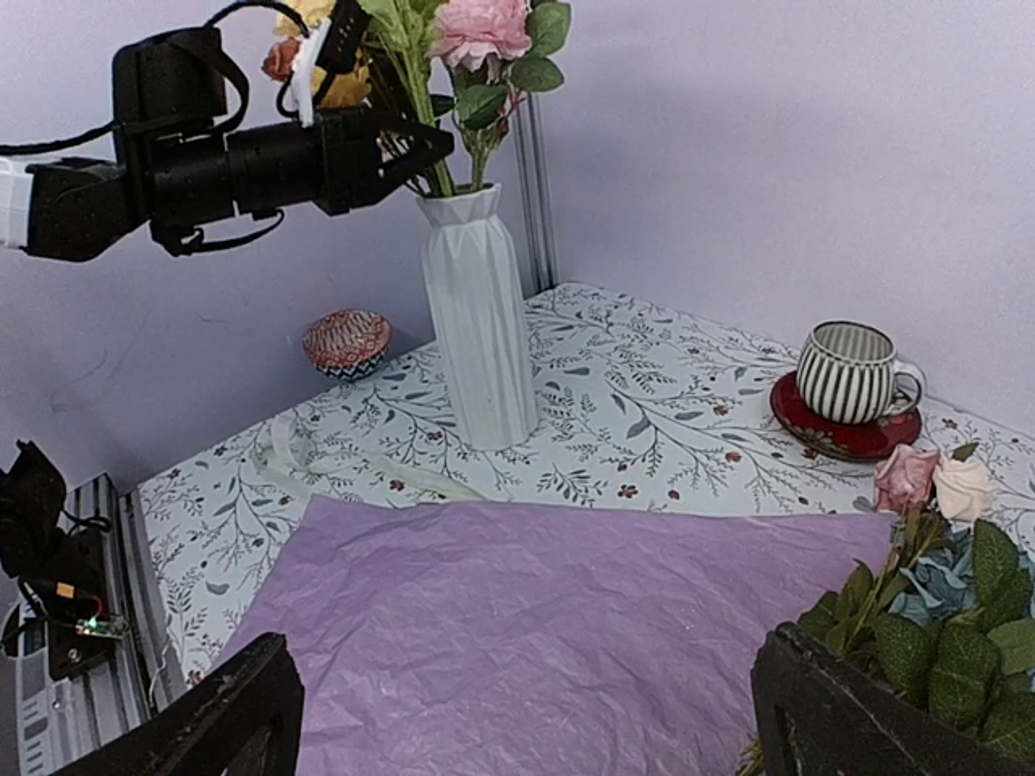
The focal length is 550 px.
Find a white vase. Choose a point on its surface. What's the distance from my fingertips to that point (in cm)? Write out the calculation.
Where the fingertips would meet: pixel (527, 667), depth ≈ 9.3 cm
White vase: pixel (473, 282), depth ≈ 43.7 cm
Ahead = object depth - fingertip depth = 43.7 - 9.3 = 34.4 cm
Right of the fingertips ≈ -3.9 cm
Down from the fingertips ≈ -13.6 cm
Straight-line distance = √(ahead² + right² + down²) = √(34.4² + (-3.9)² + (-13.6)²) = 37.2 cm
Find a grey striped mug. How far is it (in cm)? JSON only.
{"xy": [849, 367], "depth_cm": 42.3}
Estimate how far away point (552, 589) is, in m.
0.370
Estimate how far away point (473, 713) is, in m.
0.291
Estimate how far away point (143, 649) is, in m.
0.338
